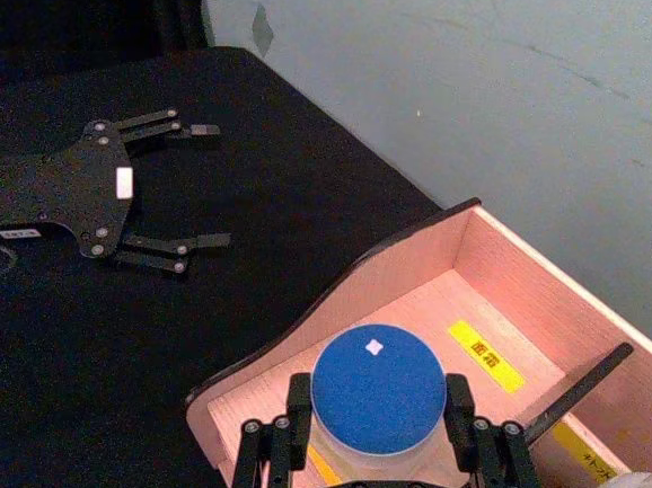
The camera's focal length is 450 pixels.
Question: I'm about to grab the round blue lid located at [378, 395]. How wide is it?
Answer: ~4.6 cm.

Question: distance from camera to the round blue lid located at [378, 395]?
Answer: ~15.3 cm.

